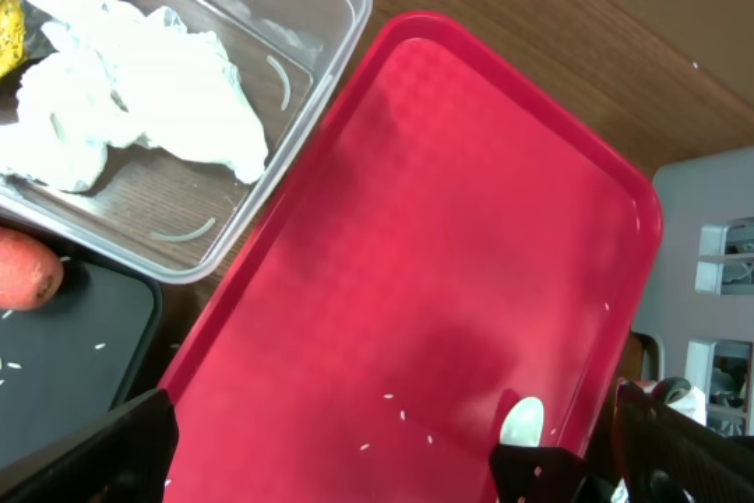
What about the red tray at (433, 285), within 10 cm of the jaw tips?
Options: Yes | No
No

